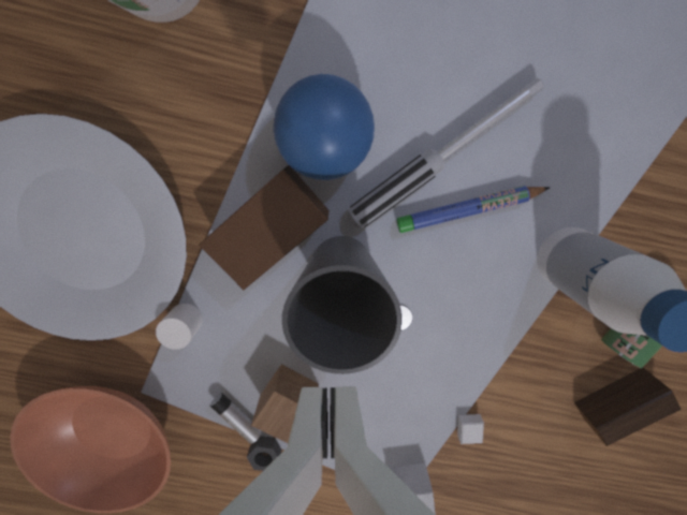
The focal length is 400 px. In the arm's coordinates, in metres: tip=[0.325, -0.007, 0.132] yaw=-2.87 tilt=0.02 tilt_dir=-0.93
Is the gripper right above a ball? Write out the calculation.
Ball: at (323, 127)
Going straight down, the gripper lands at: (335, 260)
Offset right in the image ≈ -0.003 m
Offset up in the image ≈ 0.097 m
Image right, in the arm's axes = (cos(yaw), sin(yaw)) = (cos(-2.87), sin(-2.87)) = (-0.963, -0.268)
Image up, in the arm's axes = (-sin(yaw), cos(yaw)) = (0.268, -0.963)
Move = offset right × image right + offset up × image up = -0.003 × (-0.963, -0.268) + 0.097 × (0.268, -0.963) = (0.029, -0.093) m
Goal = tip + move = (0.325, -0.007) + (0.029, -0.093) = (0.354, -0.100) m
Distance to move = √(0.029² + (-0.093)²) = 0.097 m
Lined up (within 0.02 m)? 0.097 ≥ 0.02, so no
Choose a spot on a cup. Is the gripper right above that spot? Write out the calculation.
Cup: at (341, 310)
Going straight down, the gripper lands at: (335, 260)
Offset right in the image ≈ 0.005 m
Offset up in the image ≈ -0.028 m
Image right, in the arm's axes = (cos(yaw), sin(yaw)) = (cos(-2.87), sin(-2.87)) = (-0.963, -0.268)
Image up, in the arm's axes = (-sin(yaw), cos(yaw)) = (0.268, -0.963)
Move = offset right × image right + offset up × image up = 0.005 × (-0.963, -0.268) + (-0.028) × (0.268, -0.963) = (-0.012, 0.026) m
Goal = tip + move = (0.325, -0.007) + (-0.012, 0.026) = (0.313, 0.019) m
Distance to move = √((-0.012)² + 0.026²) = 0.029 m
Lined up (within 0.02 m)? 0.029 ≥ 0.02, so no
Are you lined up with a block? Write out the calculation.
Block: at (266, 227)
Going straight down, the gripper lands at: (335, 260)
Offset right in the image ≈ -0.044 m
Offset up in the image ≈ 0.034 m
Image right, in the arm's axes = (cos(yaw), sin(yaw)) = (cos(-2.87), sin(-2.87)) = (-0.963, -0.268)
Image up, in the arm's axes = (-sin(yaw), cos(yaw)) = (0.268, -0.963)
Move = offset right × image right + offset up × image up = -0.044 × (-0.963, -0.268) + 0.034 × (0.268, -0.963) = (0.051, -0.021) m
Goal = tip + move = (0.325, -0.007) + (0.051, -0.021) = (0.376, -0.028) m
Distance to move = √(0.051² + (-0.021)²) = 0.055 m
Lined up (within 0.02 m)? 0.055 ≥ 0.02, so no
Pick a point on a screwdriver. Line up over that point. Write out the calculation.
Screwdriver: at (430, 163)
Going straight down, the gripper lands at: (335, 260)
Offset right in the image ≈ 0.067 m
Offset up in the image ≈ 0.073 m
Image right, in the arm's axes = (cos(yaw), sin(yaw)) = (cos(-2.87), sin(-2.87)) = (-0.963, -0.268)
Image up, in the arm's axes = (-sin(yaw), cos(yaw)) = (0.268, -0.963)
Move = offset right × image right + offset up × image up = 0.067 × (-0.963, -0.268) + 0.073 × (0.268, -0.963) = (-0.045, -0.088) m
Goal = tip + move = (0.325, -0.007) + (-0.045, -0.088) = (0.280, -0.095) m
Distance to move = √((-0.045)² + (-0.088)²) = 0.099 m
Lined up already (within 0.02 m)? 0.099 ≥ 0.02, so no
